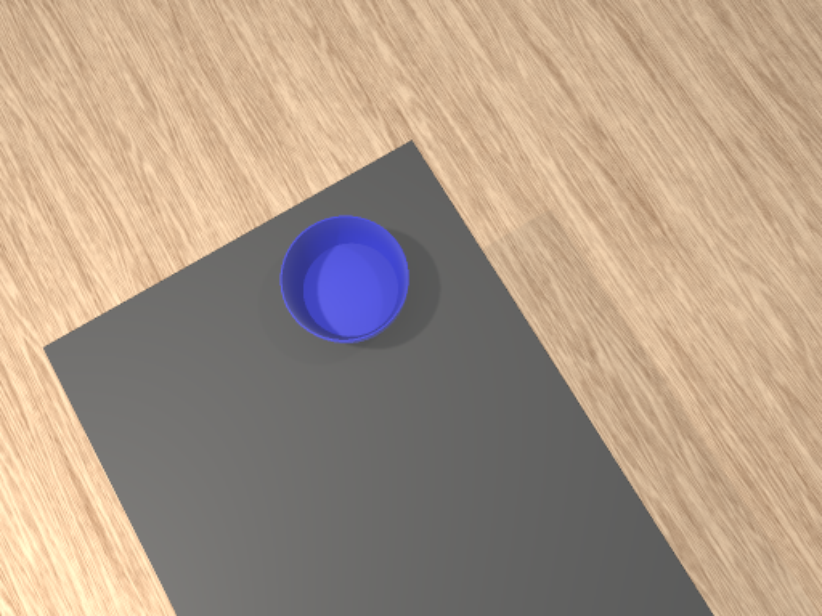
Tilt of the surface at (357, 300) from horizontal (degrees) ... 0
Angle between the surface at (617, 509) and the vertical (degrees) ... 90
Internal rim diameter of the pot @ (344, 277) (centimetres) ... 20.8
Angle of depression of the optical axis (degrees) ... 81
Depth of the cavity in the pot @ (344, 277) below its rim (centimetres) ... 10.1
